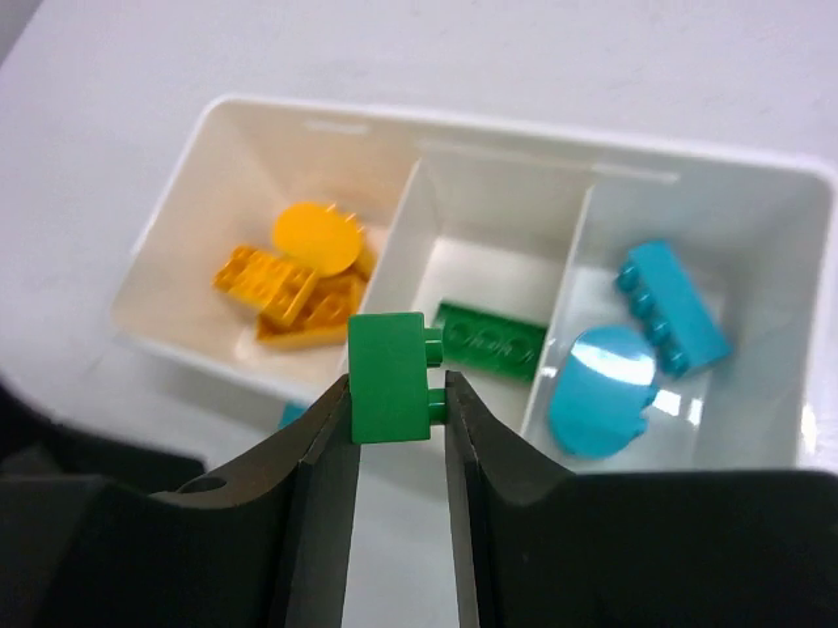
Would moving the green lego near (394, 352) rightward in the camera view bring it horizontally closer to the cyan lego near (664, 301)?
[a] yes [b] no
a
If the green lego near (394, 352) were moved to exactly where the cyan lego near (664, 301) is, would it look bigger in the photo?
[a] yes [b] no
b
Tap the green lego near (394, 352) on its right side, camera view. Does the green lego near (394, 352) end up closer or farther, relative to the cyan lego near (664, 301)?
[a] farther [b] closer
a
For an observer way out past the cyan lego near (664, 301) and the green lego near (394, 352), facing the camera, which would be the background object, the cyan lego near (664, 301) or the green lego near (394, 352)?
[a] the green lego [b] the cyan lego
a
